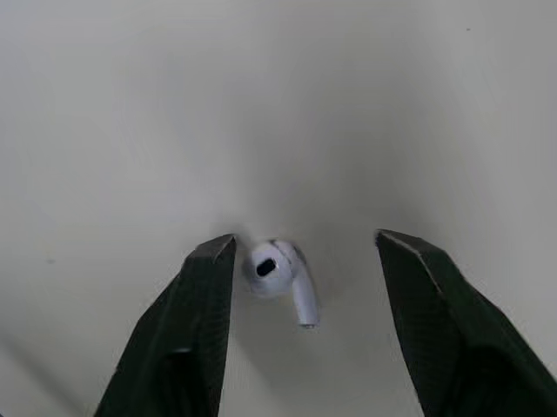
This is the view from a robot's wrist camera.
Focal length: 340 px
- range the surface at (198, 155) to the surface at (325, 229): 44 millimeters
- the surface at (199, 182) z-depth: 98 millimeters
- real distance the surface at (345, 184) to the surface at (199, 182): 43 millimeters
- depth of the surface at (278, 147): 98 millimeters
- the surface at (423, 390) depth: 73 millimeters
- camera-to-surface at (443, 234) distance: 108 millimeters
